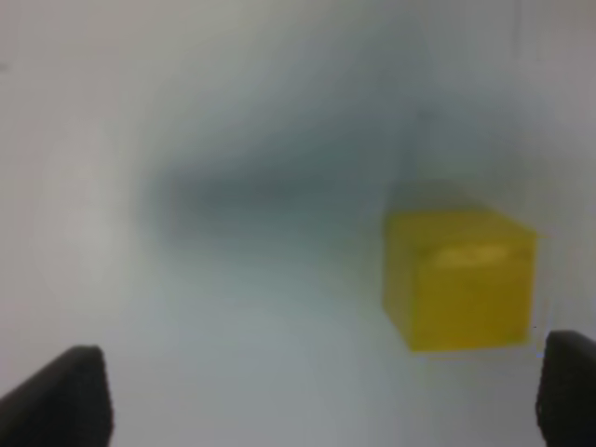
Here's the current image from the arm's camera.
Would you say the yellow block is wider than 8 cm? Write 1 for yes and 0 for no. 0
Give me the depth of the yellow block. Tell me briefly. Roughly 19.1 cm from the viewpoint.
